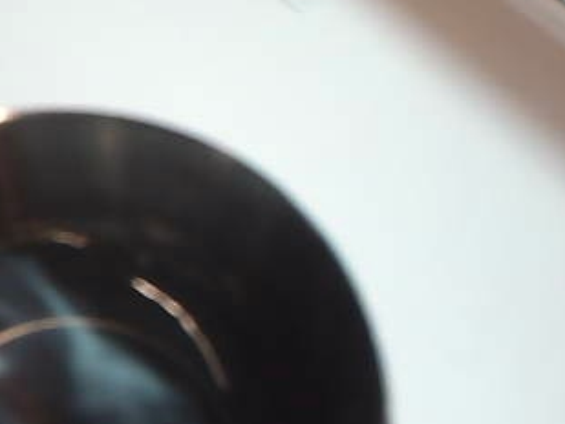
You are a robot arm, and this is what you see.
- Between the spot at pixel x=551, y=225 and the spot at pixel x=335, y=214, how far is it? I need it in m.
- around 0.113 m
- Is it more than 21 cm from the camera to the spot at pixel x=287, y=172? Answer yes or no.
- yes
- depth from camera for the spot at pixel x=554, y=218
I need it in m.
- around 0.441 m
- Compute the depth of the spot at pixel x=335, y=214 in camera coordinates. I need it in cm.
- around 40.7 cm
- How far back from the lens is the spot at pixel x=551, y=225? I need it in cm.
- around 43.8 cm
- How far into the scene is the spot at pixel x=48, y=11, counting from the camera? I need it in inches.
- around 16.9 in
